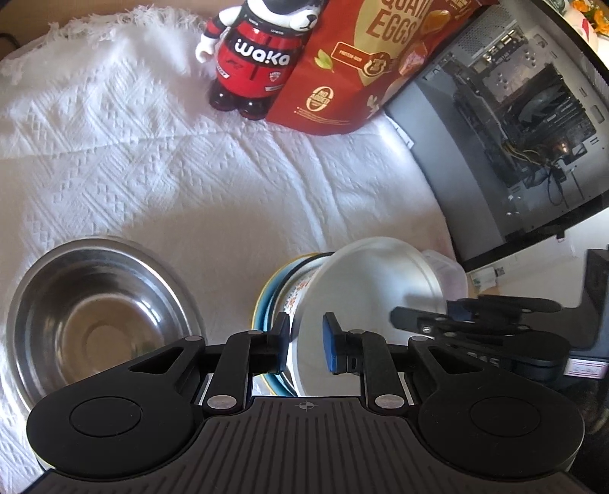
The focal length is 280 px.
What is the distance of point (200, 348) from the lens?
0.288 ft

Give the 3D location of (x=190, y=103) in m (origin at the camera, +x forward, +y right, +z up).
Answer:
(0.322, -0.153, 0.195)

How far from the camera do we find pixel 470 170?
0.387 m

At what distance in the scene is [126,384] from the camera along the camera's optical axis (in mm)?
58

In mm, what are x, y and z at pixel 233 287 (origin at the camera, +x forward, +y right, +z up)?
(286, -74, -39)

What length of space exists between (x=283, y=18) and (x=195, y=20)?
0.490ft

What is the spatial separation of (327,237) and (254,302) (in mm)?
128

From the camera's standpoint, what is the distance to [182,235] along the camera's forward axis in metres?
0.278

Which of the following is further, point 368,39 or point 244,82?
point 244,82

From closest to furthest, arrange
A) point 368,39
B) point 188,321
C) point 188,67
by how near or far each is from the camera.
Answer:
1. point 188,321
2. point 368,39
3. point 188,67

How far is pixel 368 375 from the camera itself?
0.239 feet

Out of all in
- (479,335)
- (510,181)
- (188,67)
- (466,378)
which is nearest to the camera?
(466,378)

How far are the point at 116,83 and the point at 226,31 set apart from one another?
14.8 centimetres

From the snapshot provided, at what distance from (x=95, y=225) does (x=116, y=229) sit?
26 millimetres

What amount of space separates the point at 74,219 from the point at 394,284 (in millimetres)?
313

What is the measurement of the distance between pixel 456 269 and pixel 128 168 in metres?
0.482

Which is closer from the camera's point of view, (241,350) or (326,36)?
(241,350)

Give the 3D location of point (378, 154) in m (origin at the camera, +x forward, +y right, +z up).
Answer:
(0.469, 0.129, 0.168)

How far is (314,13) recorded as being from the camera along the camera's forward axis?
213 mm

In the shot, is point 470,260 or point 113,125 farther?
point 470,260

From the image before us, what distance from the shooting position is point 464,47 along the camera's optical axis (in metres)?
0.333

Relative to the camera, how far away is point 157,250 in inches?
10.22

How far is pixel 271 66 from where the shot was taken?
0.905 feet
